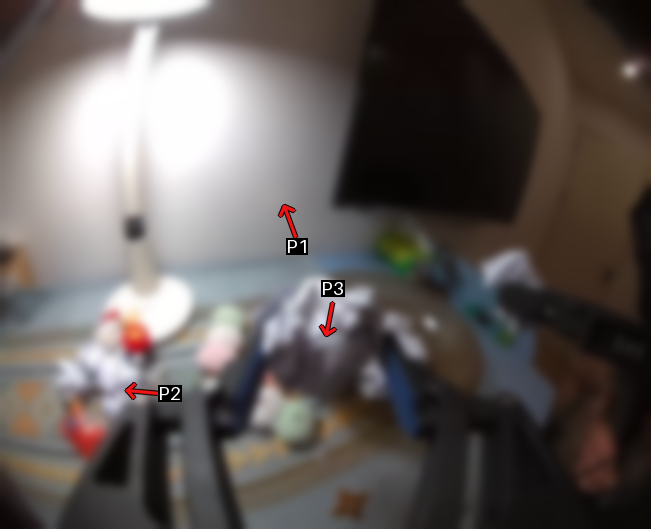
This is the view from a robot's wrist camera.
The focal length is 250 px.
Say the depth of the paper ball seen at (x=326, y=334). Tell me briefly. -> Somewhere near 10cm.
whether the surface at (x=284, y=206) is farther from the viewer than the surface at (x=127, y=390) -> yes
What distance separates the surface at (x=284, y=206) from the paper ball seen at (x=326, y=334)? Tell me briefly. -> 39cm or so.
